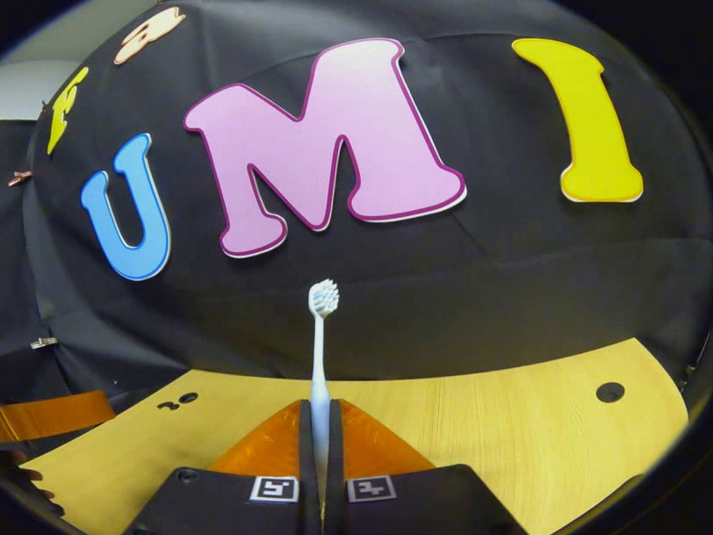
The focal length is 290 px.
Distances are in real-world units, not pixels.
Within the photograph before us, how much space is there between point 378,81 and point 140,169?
17.32 inches

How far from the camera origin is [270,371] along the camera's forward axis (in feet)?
1.907

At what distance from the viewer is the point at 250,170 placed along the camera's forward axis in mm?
358

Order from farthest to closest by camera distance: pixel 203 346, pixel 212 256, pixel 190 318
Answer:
pixel 203 346 > pixel 190 318 > pixel 212 256

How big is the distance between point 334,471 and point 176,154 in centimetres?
50.2

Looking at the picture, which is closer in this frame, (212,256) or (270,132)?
(270,132)

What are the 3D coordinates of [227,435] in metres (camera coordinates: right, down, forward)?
(-0.221, 0.347, 0.389)

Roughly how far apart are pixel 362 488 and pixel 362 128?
37.3 cm

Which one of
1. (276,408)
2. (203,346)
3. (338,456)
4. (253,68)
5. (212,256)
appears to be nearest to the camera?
(338,456)

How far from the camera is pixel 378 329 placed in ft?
1.439

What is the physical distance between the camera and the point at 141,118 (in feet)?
1.123

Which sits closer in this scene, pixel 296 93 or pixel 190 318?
pixel 296 93

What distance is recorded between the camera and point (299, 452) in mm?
76

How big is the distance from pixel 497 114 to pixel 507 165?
7.8cm

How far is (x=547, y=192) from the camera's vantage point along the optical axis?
300 millimetres

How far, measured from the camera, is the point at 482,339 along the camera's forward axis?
0.409 metres

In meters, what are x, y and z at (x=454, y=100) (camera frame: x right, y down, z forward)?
(0.133, -0.237, 0.284)

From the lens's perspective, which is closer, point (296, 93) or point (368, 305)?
point (296, 93)

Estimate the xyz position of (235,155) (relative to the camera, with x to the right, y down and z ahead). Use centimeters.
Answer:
(-16.7, -18.6, 35.3)

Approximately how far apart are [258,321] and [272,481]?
18.41 inches

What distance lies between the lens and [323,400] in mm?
122

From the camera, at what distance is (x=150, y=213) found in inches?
16.21

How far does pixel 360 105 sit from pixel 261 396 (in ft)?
2.049
